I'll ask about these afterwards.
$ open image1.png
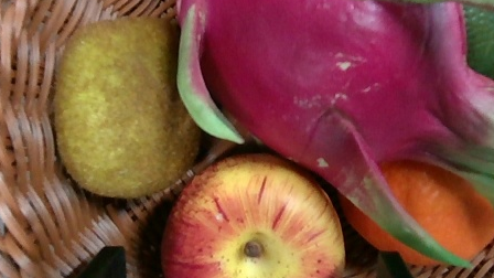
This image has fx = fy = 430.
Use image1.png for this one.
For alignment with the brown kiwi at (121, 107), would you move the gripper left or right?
My answer: left.

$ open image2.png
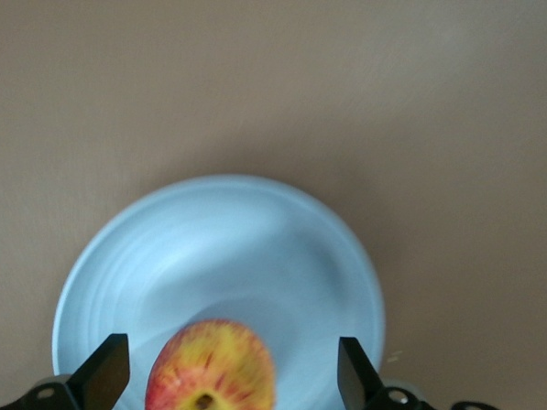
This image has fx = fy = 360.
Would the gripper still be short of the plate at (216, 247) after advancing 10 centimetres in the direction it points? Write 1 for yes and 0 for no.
0

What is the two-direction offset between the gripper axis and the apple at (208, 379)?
Adjust 1 centimetre to the left and 2 centimetres down.

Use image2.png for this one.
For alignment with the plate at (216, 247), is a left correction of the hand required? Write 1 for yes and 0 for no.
1

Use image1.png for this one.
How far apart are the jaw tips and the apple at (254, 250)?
The fingertips are 2 centimetres from the apple at (254, 250).

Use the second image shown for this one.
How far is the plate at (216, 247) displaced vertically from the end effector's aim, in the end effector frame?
Looks like 4 centimetres up.

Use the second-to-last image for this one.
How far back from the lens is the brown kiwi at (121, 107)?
The brown kiwi at (121, 107) sits about 14 centimetres away.

